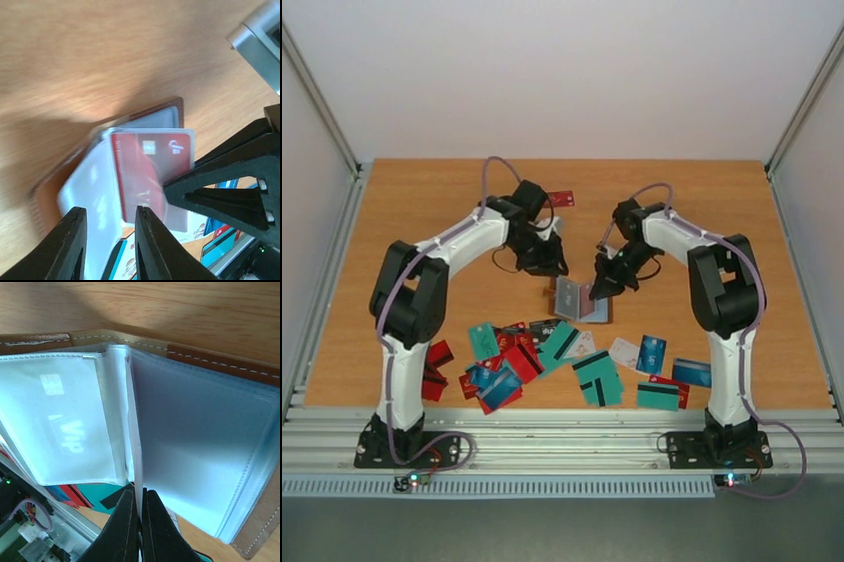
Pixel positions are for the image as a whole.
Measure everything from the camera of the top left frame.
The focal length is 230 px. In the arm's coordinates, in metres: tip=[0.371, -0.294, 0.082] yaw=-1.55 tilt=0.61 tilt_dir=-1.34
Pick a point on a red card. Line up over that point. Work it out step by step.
Red card: pixel (137, 169)
Where the gripper would land: (53, 161)
Offset right in the picture ≈ 0.057 m
Offset up in the picture ≈ -0.012 m
Picture right, in the arm's axes = (cos(yaw), sin(yaw)) = (cos(-1.55), sin(-1.55)) = (0.021, -1.000)
Picture up, in the arm's axes = (-sin(yaw), cos(yaw)) = (1.000, 0.021)
Move = offset right * picture right + offset up * picture up = 0.057 * (0.021, -1.000) + (-0.012) * (1.000, 0.021) = (-0.011, -0.057) m
Target = tip + move = (0.371, -0.294) + (-0.011, -0.057) = (0.360, -0.351) m
Length of the move = sqrt((-0.011)^2 + (-0.057)^2) = 0.058 m
Lined up before the move (within 0.02 m)? 0.058 >= 0.02, so no
